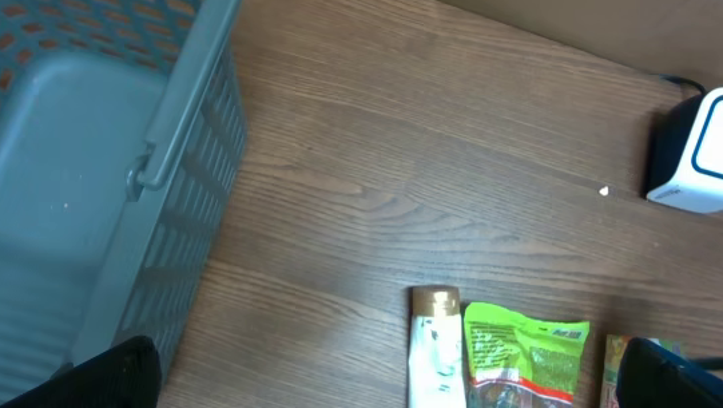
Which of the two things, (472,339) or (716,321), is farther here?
(716,321)

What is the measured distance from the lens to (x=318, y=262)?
471mm

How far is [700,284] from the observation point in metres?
0.494

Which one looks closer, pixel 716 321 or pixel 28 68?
pixel 28 68

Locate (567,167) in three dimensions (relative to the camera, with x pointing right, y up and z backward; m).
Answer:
(0.247, 0.043, -0.508)

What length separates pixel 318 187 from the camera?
48.5 cm

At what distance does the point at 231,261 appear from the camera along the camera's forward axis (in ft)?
1.526

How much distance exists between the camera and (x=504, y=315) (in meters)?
0.460

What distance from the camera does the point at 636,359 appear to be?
0.080m

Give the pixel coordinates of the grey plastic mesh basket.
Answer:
[88, 167]

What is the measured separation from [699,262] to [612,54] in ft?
0.909

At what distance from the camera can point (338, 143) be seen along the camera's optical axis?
49.5cm

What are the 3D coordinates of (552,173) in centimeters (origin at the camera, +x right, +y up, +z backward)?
(22.8, 3.7, -50.6)

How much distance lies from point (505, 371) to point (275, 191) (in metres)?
0.304

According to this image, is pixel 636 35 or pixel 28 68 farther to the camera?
pixel 636 35

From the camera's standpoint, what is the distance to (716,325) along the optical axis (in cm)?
48.7

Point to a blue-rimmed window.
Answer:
[714,151]

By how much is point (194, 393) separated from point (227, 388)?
1.30 inches

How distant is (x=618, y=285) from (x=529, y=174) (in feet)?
0.539
